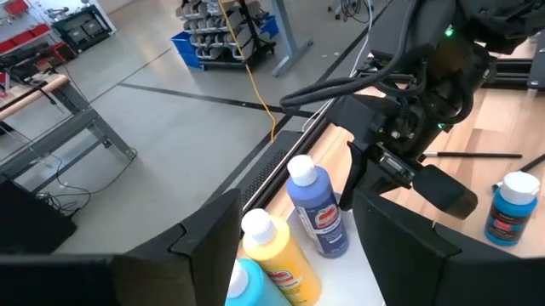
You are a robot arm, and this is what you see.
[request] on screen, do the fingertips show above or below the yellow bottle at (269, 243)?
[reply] The fingertips appear above the yellow bottle at (269, 243) in the camera image.
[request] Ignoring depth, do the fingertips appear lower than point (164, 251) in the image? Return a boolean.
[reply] False.
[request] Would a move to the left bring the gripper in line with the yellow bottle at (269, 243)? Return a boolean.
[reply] True
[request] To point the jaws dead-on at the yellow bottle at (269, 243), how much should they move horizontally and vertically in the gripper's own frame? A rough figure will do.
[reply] The gripper should go 2 centimetres to the left and 11 centimetres down.
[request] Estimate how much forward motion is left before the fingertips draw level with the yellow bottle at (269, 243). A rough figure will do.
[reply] 12 centimetres or so.
